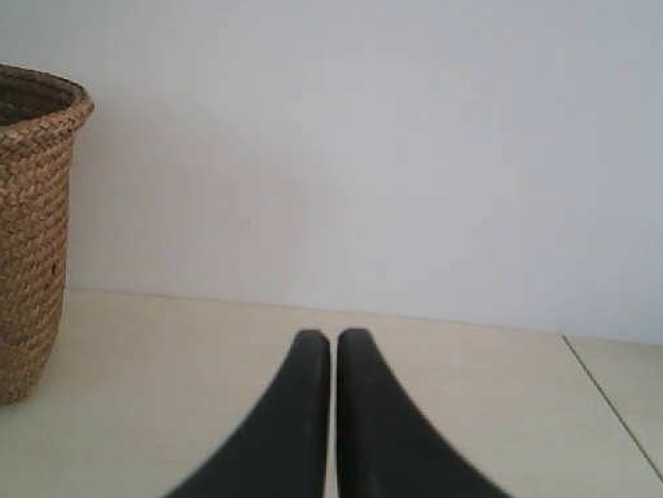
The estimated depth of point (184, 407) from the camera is 56.4 cm.
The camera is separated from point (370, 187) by 66.6 cm.
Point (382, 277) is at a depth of 71.8 cm.
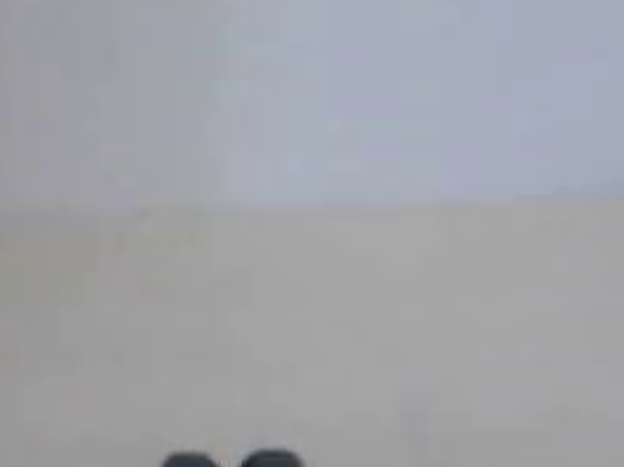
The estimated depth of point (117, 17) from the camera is 62.7 cm.
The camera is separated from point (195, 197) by 68.3 cm.
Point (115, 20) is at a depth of 62.7 cm.
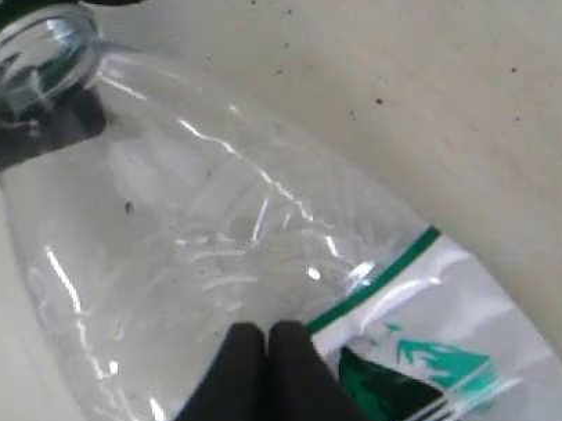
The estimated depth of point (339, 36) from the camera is 12.6 cm.
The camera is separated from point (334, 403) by 8.9 cm.
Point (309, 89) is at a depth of 13.0 cm.
